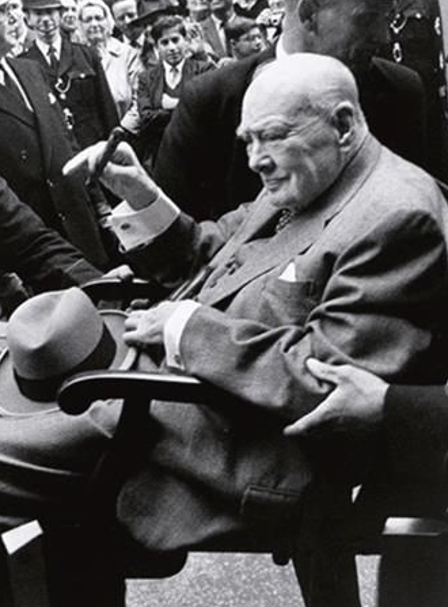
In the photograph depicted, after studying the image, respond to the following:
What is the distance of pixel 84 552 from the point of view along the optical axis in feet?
5.43

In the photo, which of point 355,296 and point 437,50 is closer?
point 355,296

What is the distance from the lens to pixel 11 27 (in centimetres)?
362

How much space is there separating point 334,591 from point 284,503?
22cm

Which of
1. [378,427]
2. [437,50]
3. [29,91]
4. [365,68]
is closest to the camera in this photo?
[378,427]

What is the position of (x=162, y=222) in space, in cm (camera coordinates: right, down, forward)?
(-13, -17, 217)

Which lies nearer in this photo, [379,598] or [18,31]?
[379,598]

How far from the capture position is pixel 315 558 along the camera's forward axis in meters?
1.67

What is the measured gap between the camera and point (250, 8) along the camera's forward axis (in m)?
4.09

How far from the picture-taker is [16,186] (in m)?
3.29

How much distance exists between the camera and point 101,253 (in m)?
3.46

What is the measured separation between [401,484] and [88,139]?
2.58m

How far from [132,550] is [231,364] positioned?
36 centimetres

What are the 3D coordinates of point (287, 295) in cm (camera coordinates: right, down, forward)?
(11, -1, 173)

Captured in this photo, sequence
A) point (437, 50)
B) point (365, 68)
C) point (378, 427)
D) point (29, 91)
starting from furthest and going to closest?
point (29, 91) > point (437, 50) > point (365, 68) > point (378, 427)

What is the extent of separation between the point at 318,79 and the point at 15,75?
193 centimetres

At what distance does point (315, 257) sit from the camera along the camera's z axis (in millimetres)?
1688

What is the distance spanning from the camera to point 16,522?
5.32 feet

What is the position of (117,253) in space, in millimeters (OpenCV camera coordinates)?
(-393, -185, 3751)

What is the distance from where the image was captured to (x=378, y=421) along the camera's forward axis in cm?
149

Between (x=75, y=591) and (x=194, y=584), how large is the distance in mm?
1120

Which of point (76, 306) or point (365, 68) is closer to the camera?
point (76, 306)

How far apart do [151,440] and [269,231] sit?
539mm
